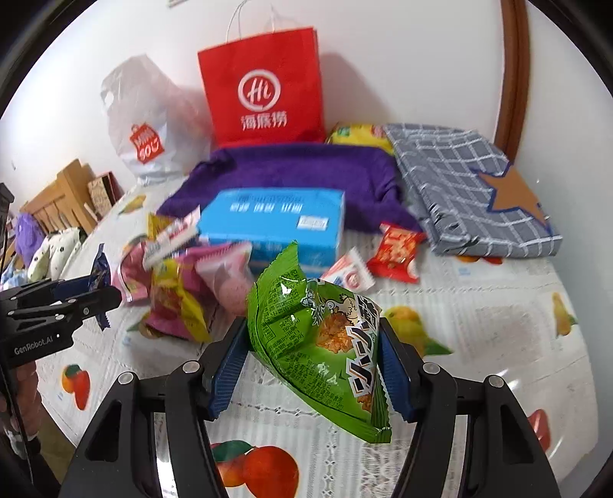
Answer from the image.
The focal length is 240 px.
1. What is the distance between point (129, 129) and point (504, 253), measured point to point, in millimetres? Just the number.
718
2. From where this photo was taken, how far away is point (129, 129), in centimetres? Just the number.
34.3
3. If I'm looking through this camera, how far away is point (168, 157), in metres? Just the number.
0.412
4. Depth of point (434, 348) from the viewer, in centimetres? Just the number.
17.7
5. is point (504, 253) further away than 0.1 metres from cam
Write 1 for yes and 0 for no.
1
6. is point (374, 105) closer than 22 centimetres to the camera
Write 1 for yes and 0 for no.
0
